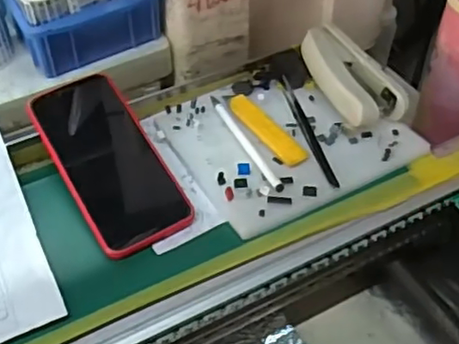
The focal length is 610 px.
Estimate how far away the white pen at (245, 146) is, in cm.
51.6
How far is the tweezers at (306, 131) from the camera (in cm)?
51.9
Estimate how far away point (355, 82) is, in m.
0.53
